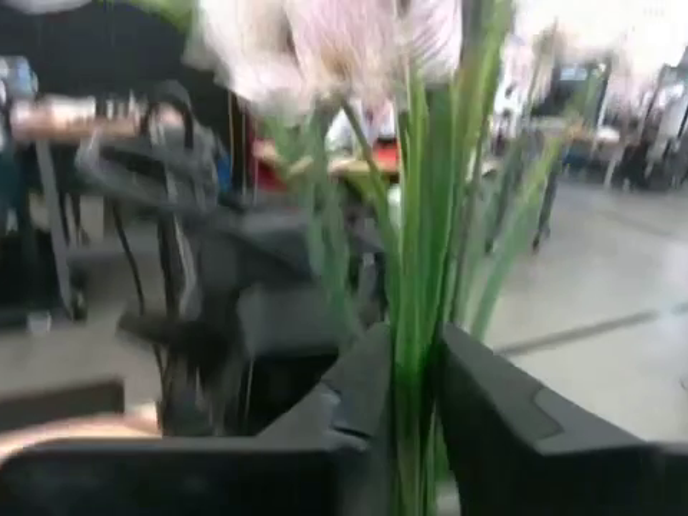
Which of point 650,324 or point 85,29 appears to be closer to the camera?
point 650,324

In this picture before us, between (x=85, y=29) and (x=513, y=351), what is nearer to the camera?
(x=513, y=351)

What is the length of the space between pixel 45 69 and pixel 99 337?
240.4 cm

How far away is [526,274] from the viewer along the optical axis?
131.44 inches

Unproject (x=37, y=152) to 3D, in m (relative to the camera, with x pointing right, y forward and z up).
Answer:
(-1.355, 2.130, 0.468)

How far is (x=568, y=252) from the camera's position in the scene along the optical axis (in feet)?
12.42

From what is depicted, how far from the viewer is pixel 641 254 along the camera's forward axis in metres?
3.84

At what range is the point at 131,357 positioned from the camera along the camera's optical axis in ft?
6.97

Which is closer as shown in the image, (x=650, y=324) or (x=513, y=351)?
(x=513, y=351)

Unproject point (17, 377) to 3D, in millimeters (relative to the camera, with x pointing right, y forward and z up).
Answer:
(-1328, 1957, -489)

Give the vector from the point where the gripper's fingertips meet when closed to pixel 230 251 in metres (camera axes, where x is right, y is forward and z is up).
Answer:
(-0.068, 0.108, 0.022)

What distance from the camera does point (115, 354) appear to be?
213.8 centimetres

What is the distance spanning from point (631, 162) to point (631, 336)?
12.710 feet

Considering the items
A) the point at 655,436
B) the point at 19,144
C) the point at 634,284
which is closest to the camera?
the point at 655,436

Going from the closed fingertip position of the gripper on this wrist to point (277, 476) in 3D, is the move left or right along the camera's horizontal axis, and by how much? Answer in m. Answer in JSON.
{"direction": "left", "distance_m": 0.022}

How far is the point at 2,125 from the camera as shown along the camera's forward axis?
2.05m

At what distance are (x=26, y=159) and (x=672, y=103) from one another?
607.2 cm

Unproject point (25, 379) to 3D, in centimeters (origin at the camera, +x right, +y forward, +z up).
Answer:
(-129.4, 194.9, -49.4)

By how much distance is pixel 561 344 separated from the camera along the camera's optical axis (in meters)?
2.46

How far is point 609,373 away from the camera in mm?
2238

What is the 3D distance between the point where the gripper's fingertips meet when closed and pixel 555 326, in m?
2.85

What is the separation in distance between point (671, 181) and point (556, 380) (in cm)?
452.9

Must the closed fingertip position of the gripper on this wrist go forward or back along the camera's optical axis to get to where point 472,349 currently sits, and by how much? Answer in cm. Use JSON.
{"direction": "back", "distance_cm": 2.0}

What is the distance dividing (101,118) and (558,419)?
2546mm

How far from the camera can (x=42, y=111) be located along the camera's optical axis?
232.6 centimetres

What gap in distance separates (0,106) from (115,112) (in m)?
0.45

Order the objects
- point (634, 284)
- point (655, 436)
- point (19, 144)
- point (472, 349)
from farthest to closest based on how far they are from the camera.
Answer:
point (634, 284), point (19, 144), point (655, 436), point (472, 349)
